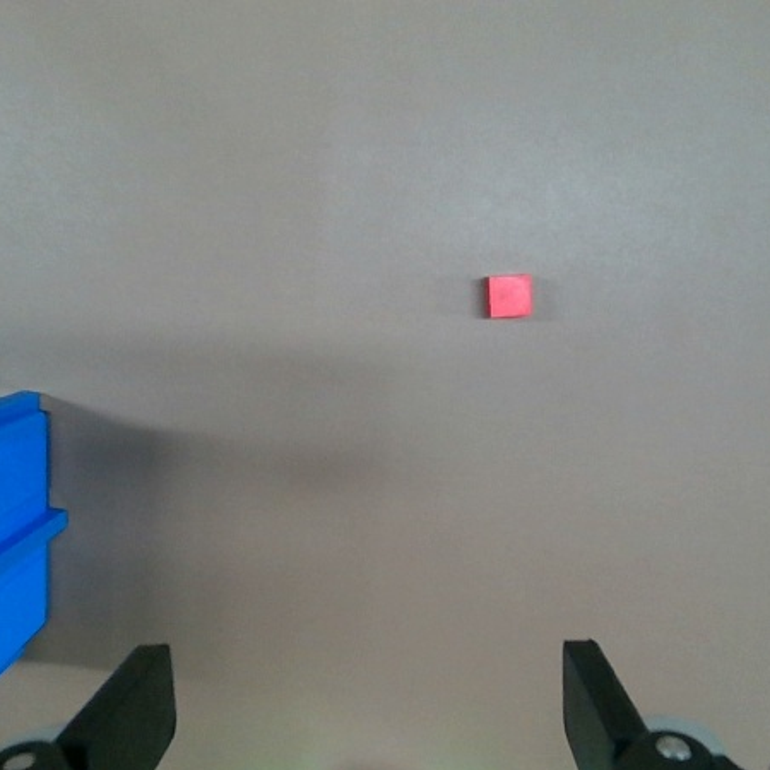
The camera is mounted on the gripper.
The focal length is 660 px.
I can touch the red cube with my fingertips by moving 4 inches to the right, 4 inches up and 16 inches forward.
